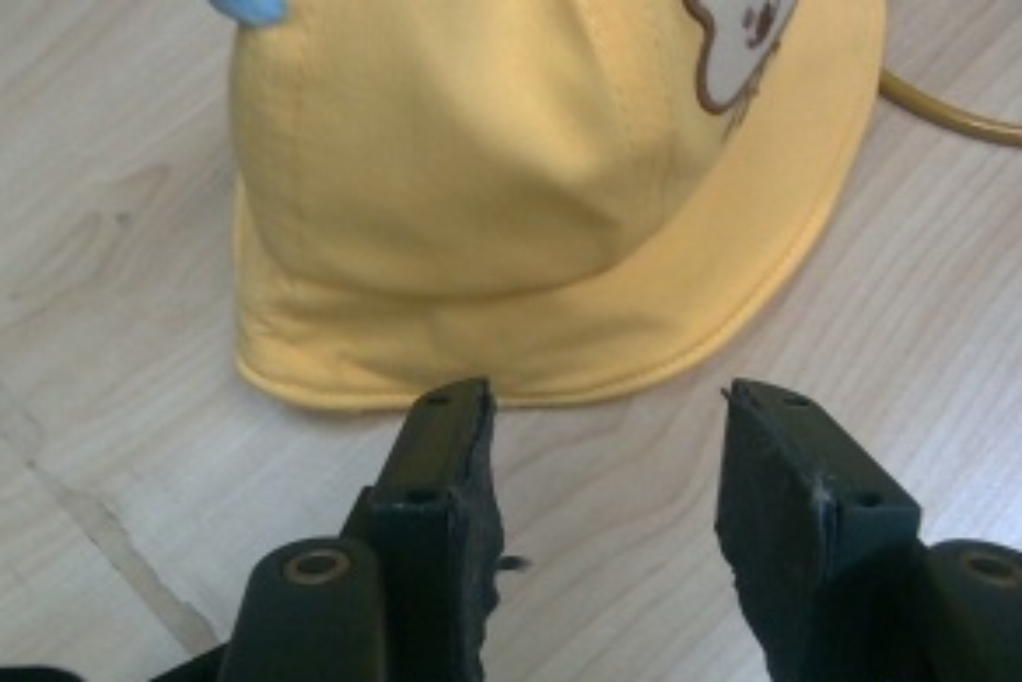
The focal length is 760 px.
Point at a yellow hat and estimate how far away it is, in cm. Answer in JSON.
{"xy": [547, 169], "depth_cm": 14.8}
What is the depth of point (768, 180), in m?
0.21
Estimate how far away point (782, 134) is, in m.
0.21
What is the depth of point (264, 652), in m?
0.06
